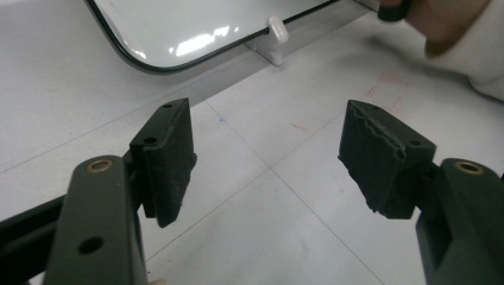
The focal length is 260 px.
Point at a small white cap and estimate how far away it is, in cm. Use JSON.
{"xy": [277, 29], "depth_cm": 20.2}
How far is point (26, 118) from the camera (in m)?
0.170
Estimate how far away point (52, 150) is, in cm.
15.9
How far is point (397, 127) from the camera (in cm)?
8.6
